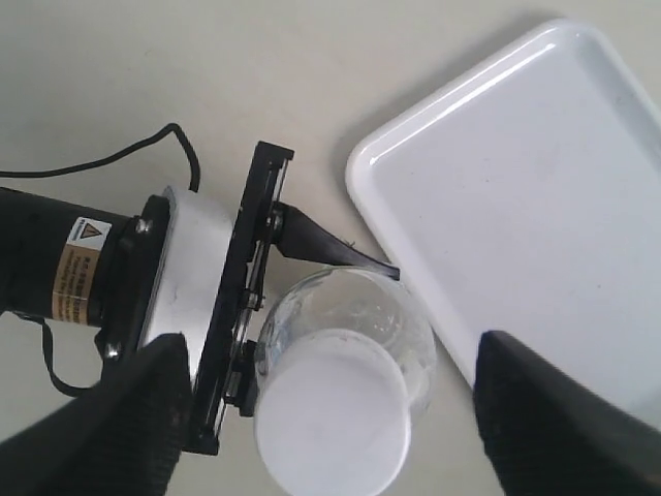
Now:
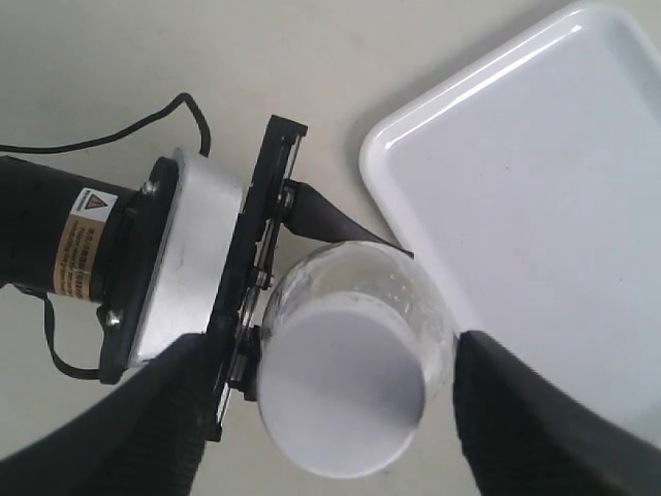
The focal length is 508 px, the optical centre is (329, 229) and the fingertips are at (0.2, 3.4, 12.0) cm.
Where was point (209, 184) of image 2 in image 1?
[199, 221]
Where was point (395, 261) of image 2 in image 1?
[381, 290]
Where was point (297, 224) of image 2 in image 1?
[287, 247]
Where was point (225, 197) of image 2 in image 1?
[215, 233]
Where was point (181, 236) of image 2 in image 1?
[174, 272]
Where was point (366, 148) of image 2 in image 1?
[351, 164]
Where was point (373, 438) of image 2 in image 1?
[363, 474]
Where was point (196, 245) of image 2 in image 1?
[189, 279]
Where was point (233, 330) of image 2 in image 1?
[227, 349]
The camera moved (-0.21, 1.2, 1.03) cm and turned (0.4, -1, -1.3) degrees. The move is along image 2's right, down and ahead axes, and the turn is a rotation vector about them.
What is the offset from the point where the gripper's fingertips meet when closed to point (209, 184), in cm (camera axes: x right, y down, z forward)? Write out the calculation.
Match in image 1: (199, 221)
Lens distortion: small
With the camera's turn undone = (199, 221) rotated by (-0.4, 1, 1.3) degrees = (209, 222)
Shift in y = 222 - 184 = 38 px
Pixels from centre = 222 - 229 = -7 px
Depth = (focal length · move down - pixels from centre · move ahead) / shift = (508 · 1.2 - (-7) · 1.03) / 38 = (609.6 - (-7.21)) / 38 = 616.81 / 38 = 16.2 cm
Right of the camera = (x - centre x) · depth / focal length = (209 - 329) · 16.2 / 508 = -3.8 cm
Down from the camera = (y - centre y) · depth / focal length = (184 - 229) · 16.2 / 508 = -1.4 cm
Offset = (right, down, depth) - fingertips = (-3.8, -1.4, 16.2) - (0.2, 3.4, 12.0) = (-4.0, -4.8, 4.2) cm
Is that point where the fingertips would close? no
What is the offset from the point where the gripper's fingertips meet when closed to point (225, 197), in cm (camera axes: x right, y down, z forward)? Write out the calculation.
Match in image 1: (215, 233)
Lens distortion: small
With the camera's turn undone = (215, 233) rotated by (-0.4, 1, 1.3) degrees = (224, 234)
Shift in y = 234 - 197 = 37 px
Pixels from centre = 234 - 229 = 5 px
Depth = (focal length · move down - pixels from centre · move ahead) / shift = (508 · 1.2 - 5 · 1.03) / 37 = (609.6 - 5.15) / 37 = 604.45 / 37 = 16.3 cm
Right of the camera = (x - centre x) · depth / focal length = (225 - 329) · 16.3 / 508 = -3.3 cm
Down from the camera = (y - centre y) · depth / focal length = (197 - 229) · 16.3 / 508 = -1.0 cm
Offset = (right, down, depth) - fingertips = (-3.3, -1.0, 16.3) - (0.2, 3.4, 12.0) = (-3.5, -4.4, 4.3) cm
Is that point where the fingertips would close? no
